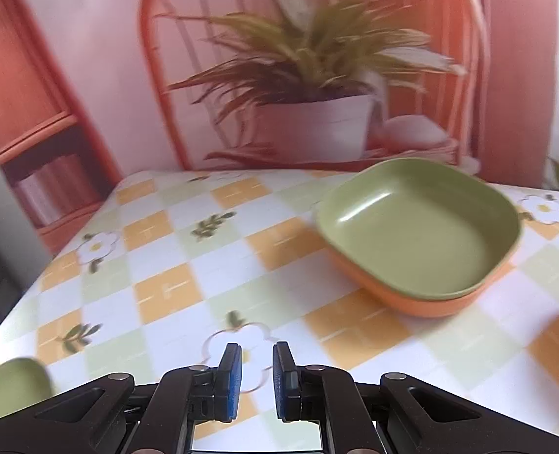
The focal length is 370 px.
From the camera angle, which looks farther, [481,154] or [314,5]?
[481,154]

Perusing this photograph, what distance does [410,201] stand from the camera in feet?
1.05

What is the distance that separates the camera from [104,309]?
0.30 meters

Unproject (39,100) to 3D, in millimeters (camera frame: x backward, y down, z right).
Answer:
(-453, -205, -362)

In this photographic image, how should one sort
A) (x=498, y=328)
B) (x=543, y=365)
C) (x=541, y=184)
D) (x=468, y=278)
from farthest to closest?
(x=541, y=184) → (x=468, y=278) → (x=498, y=328) → (x=543, y=365)

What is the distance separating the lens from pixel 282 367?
0.11 metres

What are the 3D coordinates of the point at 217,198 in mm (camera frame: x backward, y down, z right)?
(-414, -33, -70)

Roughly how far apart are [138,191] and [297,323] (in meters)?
0.32

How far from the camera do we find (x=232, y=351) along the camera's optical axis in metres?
0.12

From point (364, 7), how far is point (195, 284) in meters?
0.34

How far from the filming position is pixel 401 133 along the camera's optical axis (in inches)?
17.57

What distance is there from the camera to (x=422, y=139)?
448mm

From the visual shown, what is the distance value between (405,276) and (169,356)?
0.18 meters

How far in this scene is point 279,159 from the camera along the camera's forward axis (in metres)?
0.49

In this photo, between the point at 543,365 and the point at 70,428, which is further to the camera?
the point at 543,365

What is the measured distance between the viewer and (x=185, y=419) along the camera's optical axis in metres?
0.07

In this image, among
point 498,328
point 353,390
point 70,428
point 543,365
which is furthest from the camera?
point 498,328

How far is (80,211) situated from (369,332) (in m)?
0.55

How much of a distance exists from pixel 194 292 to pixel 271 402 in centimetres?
12.4

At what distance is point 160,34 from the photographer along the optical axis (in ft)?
1.27

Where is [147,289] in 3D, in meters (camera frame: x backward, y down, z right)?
(-0.311, 0.054, -0.118)

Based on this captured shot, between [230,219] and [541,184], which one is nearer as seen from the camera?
[230,219]

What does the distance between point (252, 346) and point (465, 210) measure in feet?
0.69
